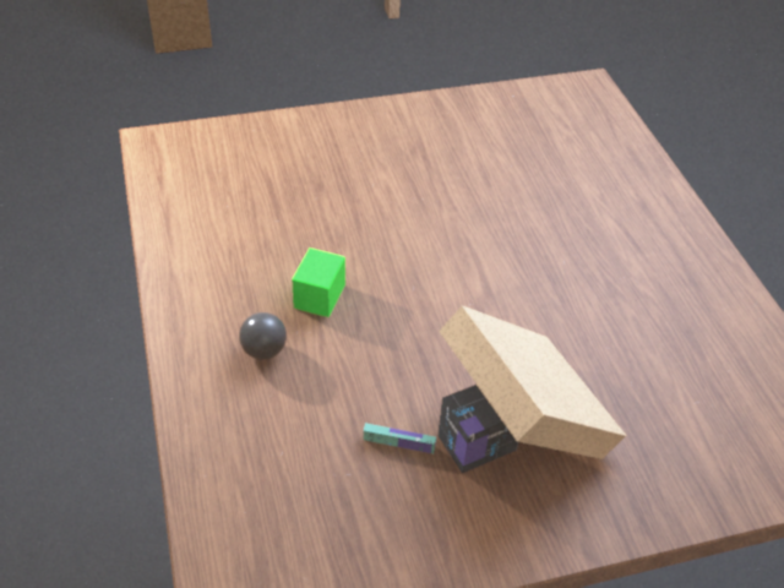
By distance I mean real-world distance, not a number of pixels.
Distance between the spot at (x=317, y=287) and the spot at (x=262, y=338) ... 0.086m
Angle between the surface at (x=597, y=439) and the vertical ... 0 degrees
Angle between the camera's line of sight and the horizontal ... 46 degrees
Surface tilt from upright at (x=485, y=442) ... 0 degrees
